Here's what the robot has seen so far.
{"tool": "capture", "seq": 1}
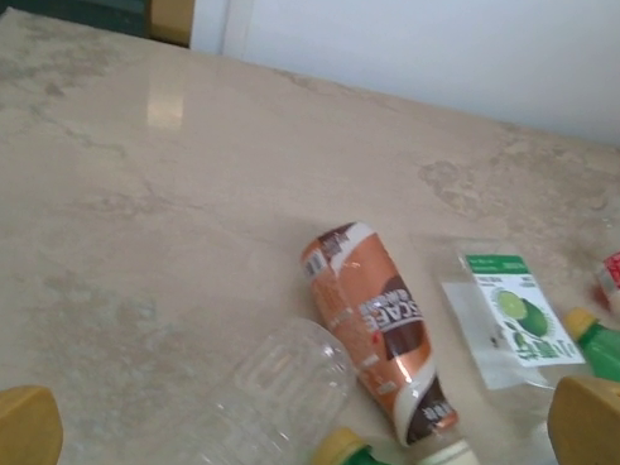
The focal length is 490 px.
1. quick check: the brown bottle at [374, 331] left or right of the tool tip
right
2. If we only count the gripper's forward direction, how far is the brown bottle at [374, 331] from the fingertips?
around 16.4 centimetres
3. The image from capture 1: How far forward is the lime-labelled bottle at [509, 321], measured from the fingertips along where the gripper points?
around 20.3 centimetres
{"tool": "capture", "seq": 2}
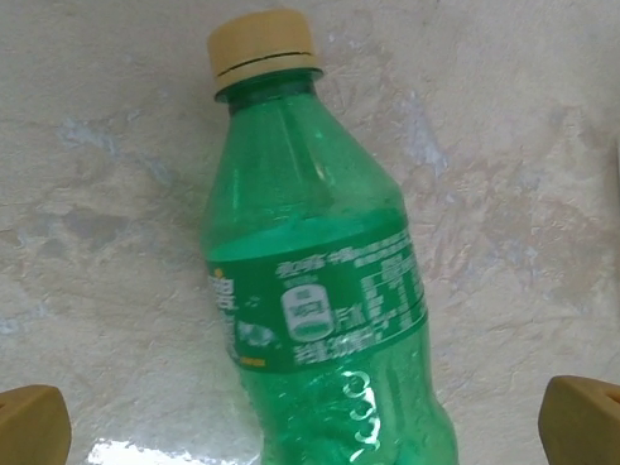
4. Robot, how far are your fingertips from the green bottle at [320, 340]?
around 2.7 centimetres
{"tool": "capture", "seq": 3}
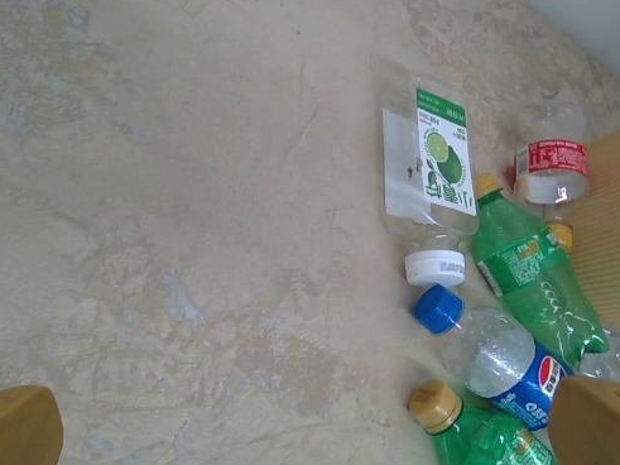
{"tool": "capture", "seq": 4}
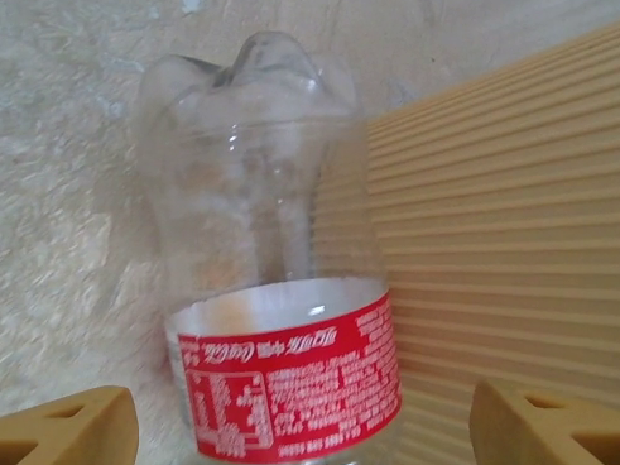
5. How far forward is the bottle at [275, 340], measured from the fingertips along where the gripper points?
around 1.7 centimetres
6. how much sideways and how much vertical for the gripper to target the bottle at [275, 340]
0.5 centimetres left / 0.1 centimetres up
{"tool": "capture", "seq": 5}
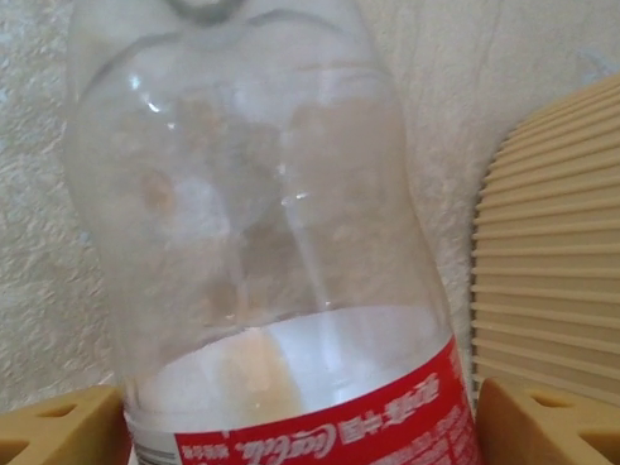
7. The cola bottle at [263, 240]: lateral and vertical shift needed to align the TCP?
0.8 centimetres left / 1.8 centimetres up
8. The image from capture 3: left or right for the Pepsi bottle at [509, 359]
right
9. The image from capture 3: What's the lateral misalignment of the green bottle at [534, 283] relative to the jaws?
17.8 centimetres right
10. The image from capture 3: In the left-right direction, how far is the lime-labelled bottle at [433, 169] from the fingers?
9.5 centimetres right
